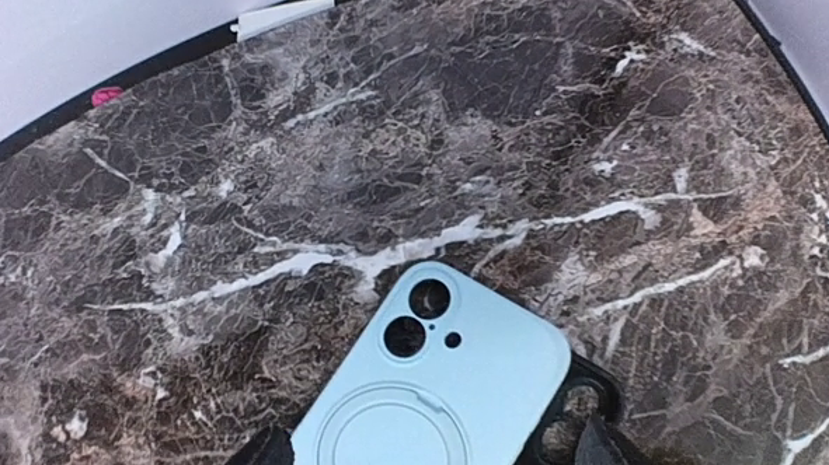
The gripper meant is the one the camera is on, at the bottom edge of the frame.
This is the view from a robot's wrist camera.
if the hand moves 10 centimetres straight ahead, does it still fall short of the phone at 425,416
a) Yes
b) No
b) No
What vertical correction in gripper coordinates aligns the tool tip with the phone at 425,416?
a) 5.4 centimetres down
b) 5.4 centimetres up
a) 5.4 centimetres down
